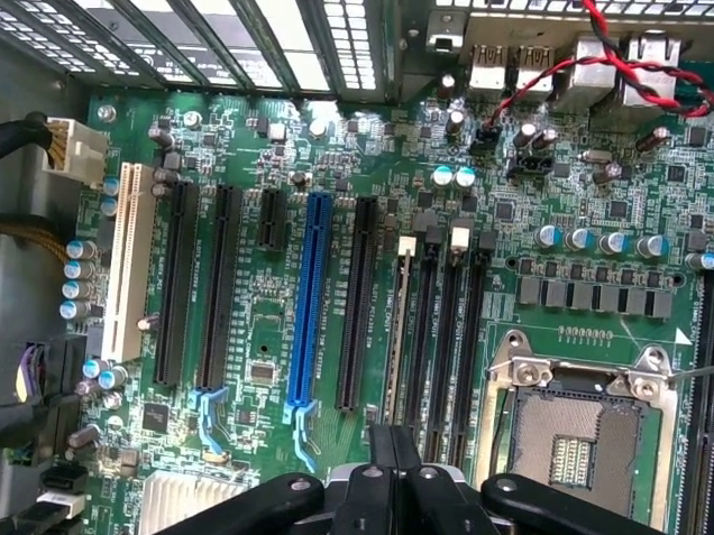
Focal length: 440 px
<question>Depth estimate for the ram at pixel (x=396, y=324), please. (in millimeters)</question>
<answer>190 millimeters.</answer>
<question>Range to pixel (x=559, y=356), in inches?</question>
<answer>7.2 inches.</answer>
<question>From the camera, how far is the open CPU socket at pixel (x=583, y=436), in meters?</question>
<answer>0.180 meters.</answer>
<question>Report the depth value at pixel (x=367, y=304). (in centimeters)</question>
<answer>18.9 centimeters.</answer>
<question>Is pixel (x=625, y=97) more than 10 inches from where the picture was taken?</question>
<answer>No.</answer>
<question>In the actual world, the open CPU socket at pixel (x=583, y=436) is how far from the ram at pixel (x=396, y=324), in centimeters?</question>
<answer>9.0 centimeters.</answer>
